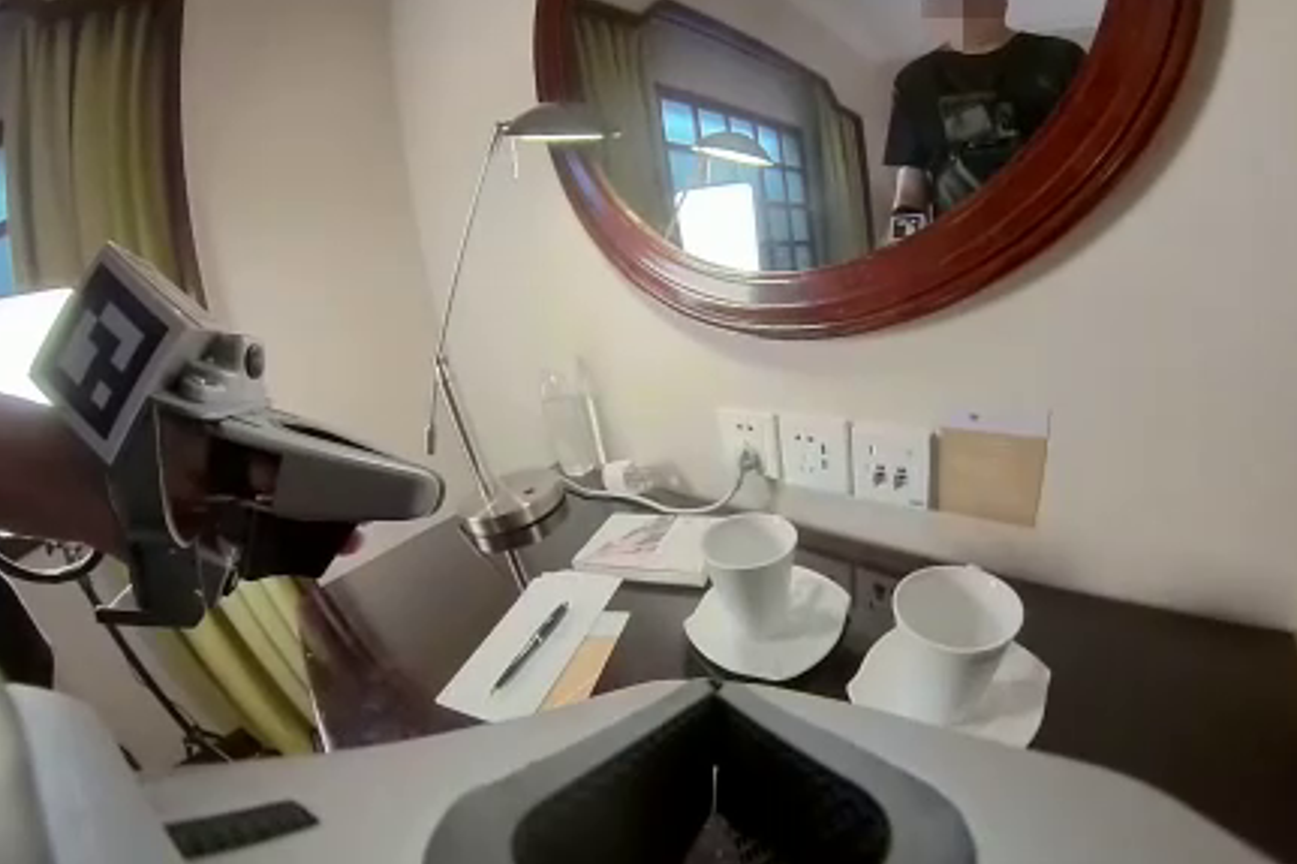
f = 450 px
Prompt: Please check if the white ceramic cup seen at (747, 549)'s width goes beyond 0.034 metres.
Response: Yes.

Prompt: What is the longest dimension of the white ceramic cup seen at (747, 549)?
Response: 0.105 metres.

Prompt: Give the depth of the white saucer seen at (820, 603) relative to the camera.
Response: 0.416 metres.

